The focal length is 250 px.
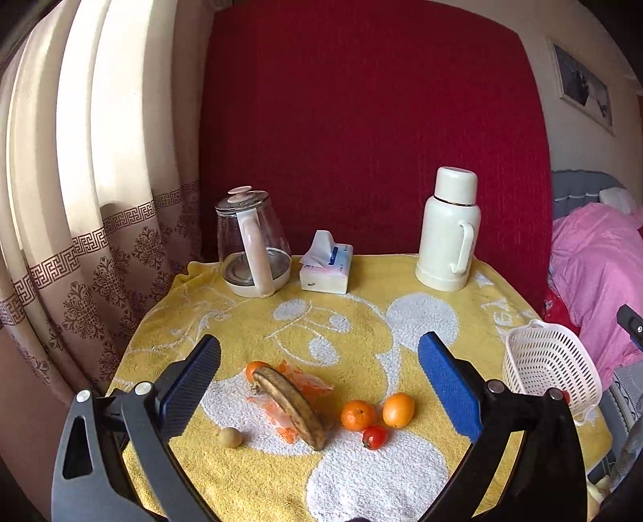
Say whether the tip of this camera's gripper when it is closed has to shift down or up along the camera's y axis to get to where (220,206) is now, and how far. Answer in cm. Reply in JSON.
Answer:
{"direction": "up", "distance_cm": 14.4}

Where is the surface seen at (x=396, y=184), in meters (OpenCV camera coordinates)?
(0.316, -0.326, 0.935)

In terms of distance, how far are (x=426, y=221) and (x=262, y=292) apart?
0.347 metres

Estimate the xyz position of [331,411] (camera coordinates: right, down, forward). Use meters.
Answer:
(0.015, 0.180, 0.264)

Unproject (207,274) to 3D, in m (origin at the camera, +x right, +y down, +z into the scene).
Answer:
(-0.251, 0.021, 0.516)

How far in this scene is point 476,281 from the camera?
486 mm

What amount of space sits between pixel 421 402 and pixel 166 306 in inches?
18.85

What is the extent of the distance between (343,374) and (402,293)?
0.227 metres

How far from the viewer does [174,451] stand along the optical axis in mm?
195

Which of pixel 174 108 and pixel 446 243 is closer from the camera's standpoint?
pixel 446 243

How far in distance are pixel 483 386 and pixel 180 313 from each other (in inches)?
19.56

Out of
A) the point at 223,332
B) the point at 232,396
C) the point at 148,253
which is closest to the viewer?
the point at 232,396

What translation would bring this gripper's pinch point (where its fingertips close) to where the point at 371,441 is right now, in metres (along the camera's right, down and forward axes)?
(0.056, 0.154, 0.079)

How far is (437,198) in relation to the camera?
0.432m

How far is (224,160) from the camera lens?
0.987 meters

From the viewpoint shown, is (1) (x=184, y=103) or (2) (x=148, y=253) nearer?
(2) (x=148, y=253)

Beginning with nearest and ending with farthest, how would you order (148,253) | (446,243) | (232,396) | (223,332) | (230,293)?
(232,396) < (223,332) < (446,243) < (230,293) < (148,253)

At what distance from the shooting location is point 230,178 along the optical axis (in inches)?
39.78

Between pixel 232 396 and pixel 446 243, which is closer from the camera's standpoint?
pixel 232 396

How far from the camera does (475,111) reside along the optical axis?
78.4cm

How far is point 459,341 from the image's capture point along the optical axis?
0.345 metres

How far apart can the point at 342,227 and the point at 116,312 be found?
2.908ft

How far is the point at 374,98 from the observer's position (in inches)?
33.03

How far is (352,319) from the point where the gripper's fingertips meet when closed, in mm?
286

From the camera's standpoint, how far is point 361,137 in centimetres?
89.8

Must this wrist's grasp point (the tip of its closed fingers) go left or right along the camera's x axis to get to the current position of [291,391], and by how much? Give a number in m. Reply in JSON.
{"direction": "left", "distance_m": 0.027}

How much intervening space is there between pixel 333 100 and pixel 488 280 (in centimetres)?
87.9
